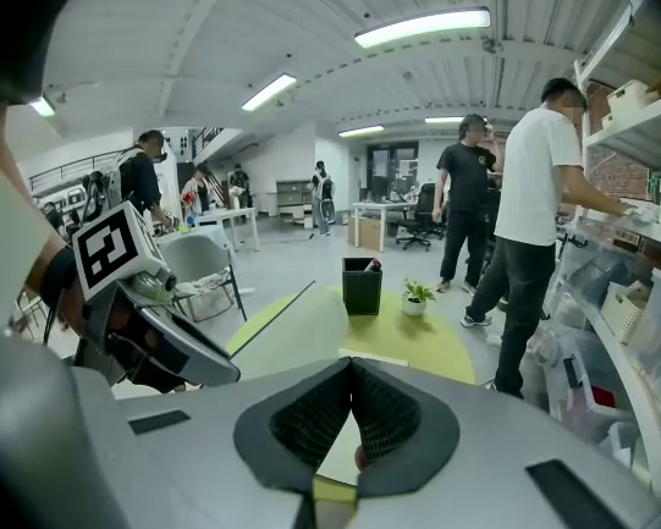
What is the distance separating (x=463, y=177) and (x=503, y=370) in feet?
4.977

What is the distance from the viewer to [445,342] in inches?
12.84

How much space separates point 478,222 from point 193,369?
197.0 cm

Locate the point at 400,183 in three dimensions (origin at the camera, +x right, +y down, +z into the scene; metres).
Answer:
(1.569, -1.882, 3.864)

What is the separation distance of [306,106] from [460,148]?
3.582 meters

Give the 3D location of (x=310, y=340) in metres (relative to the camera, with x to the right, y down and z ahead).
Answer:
(-0.026, 0.095, 0.223)

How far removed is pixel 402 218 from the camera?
3.588 m

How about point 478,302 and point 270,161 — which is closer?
point 478,302

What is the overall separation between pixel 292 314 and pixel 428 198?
11.540ft

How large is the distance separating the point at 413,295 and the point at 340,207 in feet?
17.730

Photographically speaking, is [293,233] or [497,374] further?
[293,233]

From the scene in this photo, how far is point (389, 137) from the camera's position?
4.693 metres

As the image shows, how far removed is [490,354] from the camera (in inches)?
35.34

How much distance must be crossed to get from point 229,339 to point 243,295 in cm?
69.7

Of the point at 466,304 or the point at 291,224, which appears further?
the point at 291,224

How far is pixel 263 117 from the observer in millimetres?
3597

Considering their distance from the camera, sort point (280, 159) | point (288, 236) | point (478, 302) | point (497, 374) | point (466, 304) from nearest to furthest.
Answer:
point (497, 374), point (478, 302), point (466, 304), point (288, 236), point (280, 159)

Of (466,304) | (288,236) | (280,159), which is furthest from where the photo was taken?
(280,159)

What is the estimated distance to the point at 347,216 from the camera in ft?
17.955

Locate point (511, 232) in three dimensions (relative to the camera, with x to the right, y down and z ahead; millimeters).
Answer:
(843, -159, 623)

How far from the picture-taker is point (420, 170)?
4.753m

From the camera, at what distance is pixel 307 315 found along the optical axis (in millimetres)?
247

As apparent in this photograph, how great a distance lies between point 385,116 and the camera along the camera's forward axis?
3.610m
